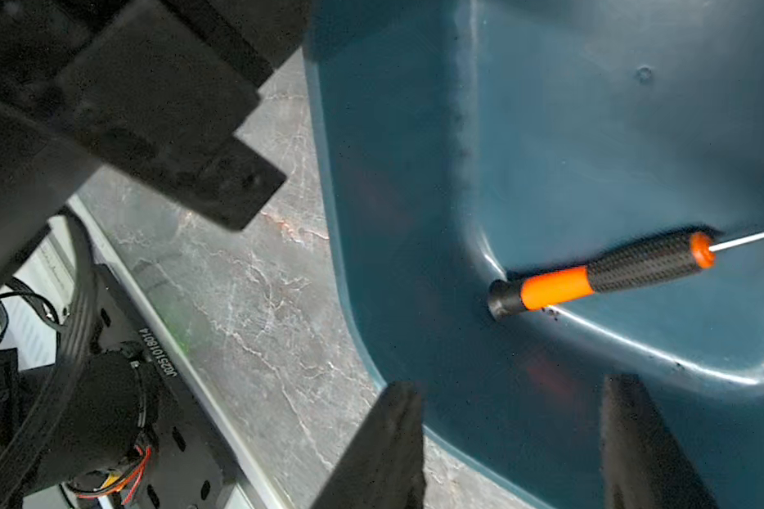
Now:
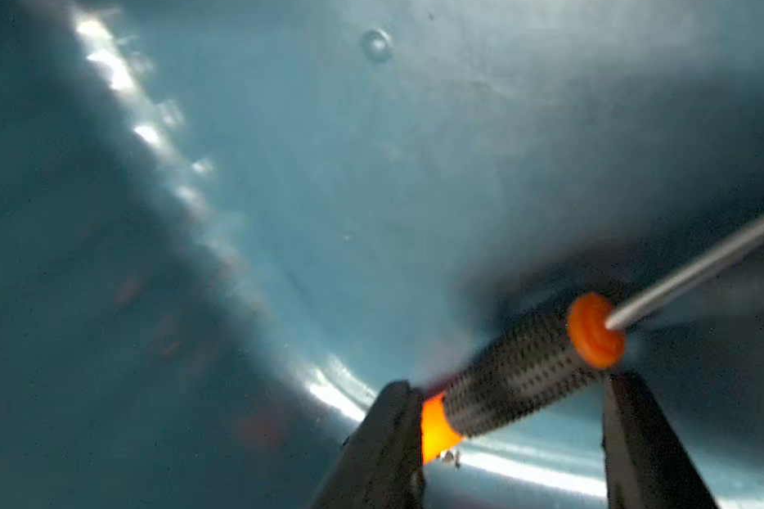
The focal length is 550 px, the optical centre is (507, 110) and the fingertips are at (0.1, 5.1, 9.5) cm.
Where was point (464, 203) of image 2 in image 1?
[640, 173]
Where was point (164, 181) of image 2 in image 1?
[460, 93]
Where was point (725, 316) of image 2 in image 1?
[759, 271]
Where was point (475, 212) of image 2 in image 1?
[645, 179]
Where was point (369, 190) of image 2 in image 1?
[591, 142]
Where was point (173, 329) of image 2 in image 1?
[432, 180]
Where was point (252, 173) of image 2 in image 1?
[516, 109]
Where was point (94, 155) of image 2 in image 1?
[440, 68]
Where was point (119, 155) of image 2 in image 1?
[448, 71]
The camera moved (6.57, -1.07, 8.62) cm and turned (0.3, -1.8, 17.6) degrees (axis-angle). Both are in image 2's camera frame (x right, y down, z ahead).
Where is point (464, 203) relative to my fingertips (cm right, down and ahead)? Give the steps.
Same point in image 1: (640, 173)
Lens distortion: small
With the camera's turn undone = (640, 173) rotated by (-0.3, 1.8, -17.6) degrees = (672, 130)
Shift in x = 672 - 464 = 208 px
Pixels from centre = 672 - 507 = 165 px
Depth = (focal length * move right - pixels from centre * move ahead) / shift = (550 * 6.57 - 165 * 8.62) / 208 = (3613.5 - 1422.3) / 208 = 2191.2 / 208 = 10.5 cm
Right of the camera = (x - centre x) * depth / focal length = (464 - 507) * 10.5 / 550 = -0.8 cm
Down from the camera = (y - centre y) * depth / focal length = (203 - 110) * 10.5 / 550 = 1.8 cm
Offset = (right, down, depth) - fingertips = (-0.8, 1.8, 10.5) - (0.1, 5.1, 9.5) = (-0.9, -3.3, 1.0) cm
Between the fingers? no
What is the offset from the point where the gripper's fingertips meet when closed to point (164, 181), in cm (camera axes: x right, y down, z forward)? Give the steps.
Same point in image 1: (460, 93)
Lens distortion: small
With the camera's turn undone = (460, 93) rotated by (-0.3, 1.8, -17.6) degrees = (475, 108)
Shift in x = 475 - 164 = 311 px
Pixels from centre = 475 - 507 = -32 px
Depth = (focal length * move right - pixels from centre * move ahead) / shift = (550 * 6.57 - (-32) * 8.62) / 311 = (3613.5 - (-275.84)) / 311 = 3889.34 / 311 = 12.5 cm
Right of the camera = (x - centre x) * depth / focal length = (164 - 507) * 12.5 / 550 = -7.8 cm
Down from the camera = (y - centre y) * depth / focal length = (181 - 110) * 12.5 / 550 = 1.6 cm
Offset = (right, down, depth) - fingertips = (-7.8, 1.6, 12.5) - (0.1, 5.1, 9.5) = (-7.9, -3.5, 3.0) cm
Between the fingers? no
